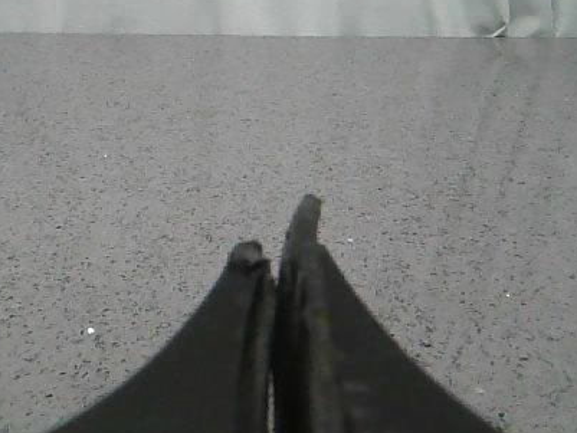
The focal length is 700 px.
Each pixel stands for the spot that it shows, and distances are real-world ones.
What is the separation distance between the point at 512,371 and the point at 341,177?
0.678 feet

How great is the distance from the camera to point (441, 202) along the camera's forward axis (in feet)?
1.615

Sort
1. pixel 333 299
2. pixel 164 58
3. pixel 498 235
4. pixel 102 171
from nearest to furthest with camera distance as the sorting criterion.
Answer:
1. pixel 333 299
2. pixel 498 235
3. pixel 102 171
4. pixel 164 58

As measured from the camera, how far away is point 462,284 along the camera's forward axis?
41.3 cm

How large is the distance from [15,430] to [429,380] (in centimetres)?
28.4

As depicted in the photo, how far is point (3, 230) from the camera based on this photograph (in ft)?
1.489

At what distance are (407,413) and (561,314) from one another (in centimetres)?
34.7

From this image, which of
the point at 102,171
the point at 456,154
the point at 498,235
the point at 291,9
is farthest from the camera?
the point at 291,9

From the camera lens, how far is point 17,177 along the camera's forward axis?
515 millimetres

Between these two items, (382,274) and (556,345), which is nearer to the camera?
(556,345)

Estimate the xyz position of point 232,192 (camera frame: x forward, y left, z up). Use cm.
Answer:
(50.2, 4.0, 1.7)

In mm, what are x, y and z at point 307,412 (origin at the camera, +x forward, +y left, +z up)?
(83, -2, -22)

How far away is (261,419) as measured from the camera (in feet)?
0.280

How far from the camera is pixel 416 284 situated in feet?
1.354

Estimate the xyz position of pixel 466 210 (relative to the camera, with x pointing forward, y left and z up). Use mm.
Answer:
(483, -121, 4)

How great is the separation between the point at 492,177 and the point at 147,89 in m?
0.331

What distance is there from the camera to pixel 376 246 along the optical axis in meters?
0.445

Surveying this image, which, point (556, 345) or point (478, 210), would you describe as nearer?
point (556, 345)

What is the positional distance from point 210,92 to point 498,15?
0.378 metres

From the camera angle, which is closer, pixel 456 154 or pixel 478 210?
pixel 478 210

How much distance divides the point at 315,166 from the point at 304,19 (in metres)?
0.344

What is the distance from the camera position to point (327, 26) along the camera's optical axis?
32.40 inches

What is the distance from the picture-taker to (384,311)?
0.393 m
